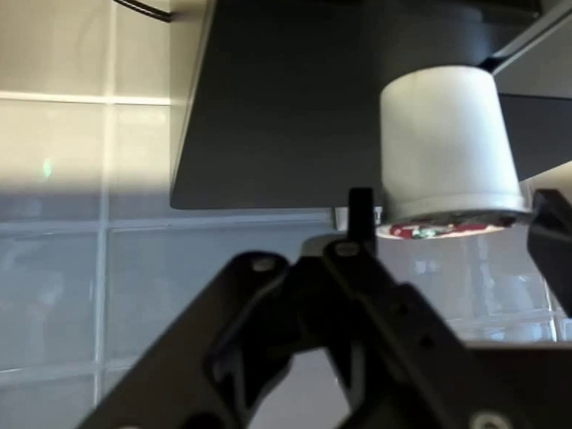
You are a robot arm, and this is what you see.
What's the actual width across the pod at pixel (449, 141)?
3.7 centimetres
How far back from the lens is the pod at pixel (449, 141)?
14.8 centimetres
